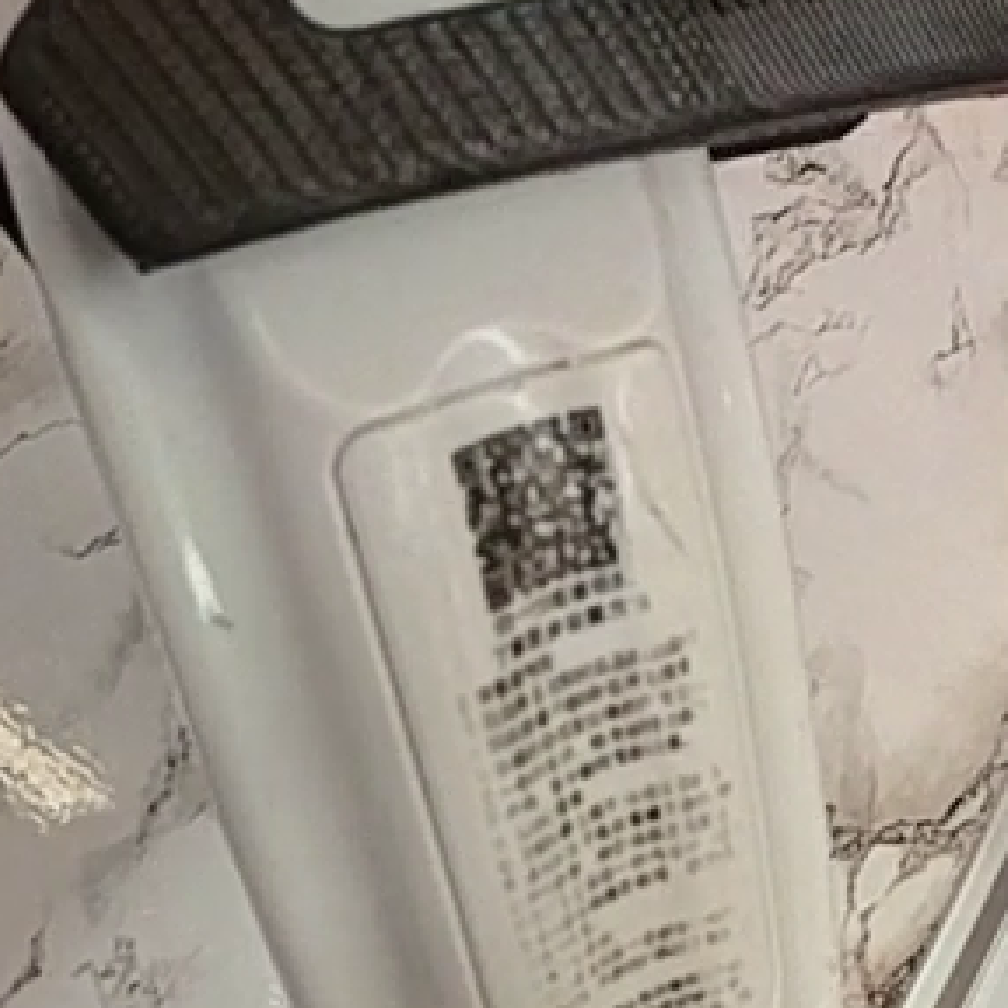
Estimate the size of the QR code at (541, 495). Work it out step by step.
Actual size ~ 1.0 cm
Opposite edges: (525, 425), (561, 579)
Size in pixels = sqrt((561 - 525)**2 + (579 - 425)**2) = 158 px
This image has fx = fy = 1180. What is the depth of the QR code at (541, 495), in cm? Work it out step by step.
Depth = focal length * actual size / size in pixels = 1180 * 1.0 / 158 = 7.5 cm
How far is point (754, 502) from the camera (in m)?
0.079
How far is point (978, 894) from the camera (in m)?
0.250
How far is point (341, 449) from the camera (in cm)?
7.0
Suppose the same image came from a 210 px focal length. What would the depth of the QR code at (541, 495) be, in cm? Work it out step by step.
Depth = focal length * actual size / size in pixels = 210 * 1.0 / 158 = 1.3 cm
